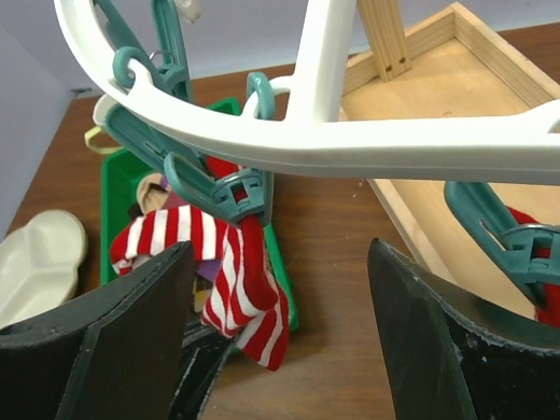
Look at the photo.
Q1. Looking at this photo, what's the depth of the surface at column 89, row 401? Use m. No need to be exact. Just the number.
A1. 0.07

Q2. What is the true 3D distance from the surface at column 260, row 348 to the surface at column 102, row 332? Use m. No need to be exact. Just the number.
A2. 0.25

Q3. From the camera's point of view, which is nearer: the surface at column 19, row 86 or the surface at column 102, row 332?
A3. surface at column 102, row 332

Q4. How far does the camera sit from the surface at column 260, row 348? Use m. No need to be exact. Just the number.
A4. 0.31

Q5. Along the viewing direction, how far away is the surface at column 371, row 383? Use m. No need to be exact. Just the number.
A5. 0.45

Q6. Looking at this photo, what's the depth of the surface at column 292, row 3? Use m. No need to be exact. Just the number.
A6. 0.66

